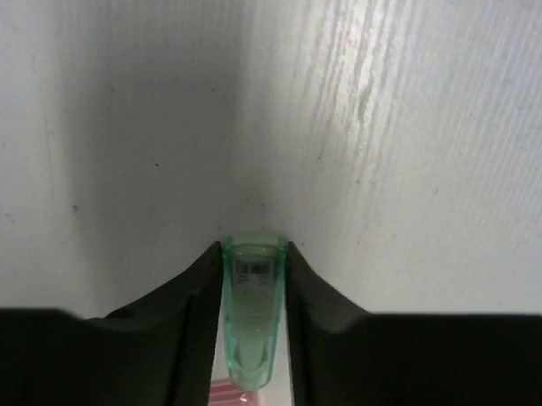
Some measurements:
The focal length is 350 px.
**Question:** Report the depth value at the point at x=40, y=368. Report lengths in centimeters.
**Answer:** Around 3.2 centimeters.

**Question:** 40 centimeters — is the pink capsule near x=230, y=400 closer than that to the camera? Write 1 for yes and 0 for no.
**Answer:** 1

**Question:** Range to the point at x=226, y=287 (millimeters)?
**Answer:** About 146 millimeters.

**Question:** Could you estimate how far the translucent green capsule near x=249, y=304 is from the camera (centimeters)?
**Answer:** The depth is 14.7 centimeters.

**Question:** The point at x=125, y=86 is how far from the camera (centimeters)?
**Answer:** Approximately 12.2 centimeters.

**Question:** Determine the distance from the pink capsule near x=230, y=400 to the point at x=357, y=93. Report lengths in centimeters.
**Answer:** Around 15.3 centimeters.

